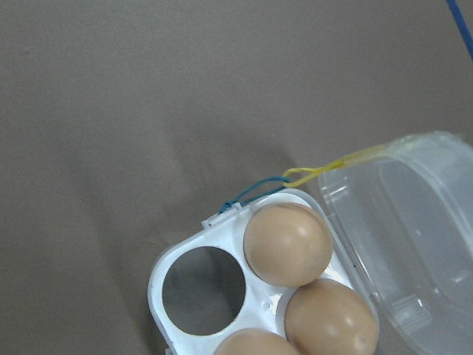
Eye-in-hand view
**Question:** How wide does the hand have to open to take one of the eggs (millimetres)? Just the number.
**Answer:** 44

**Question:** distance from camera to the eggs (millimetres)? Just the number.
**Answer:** 185

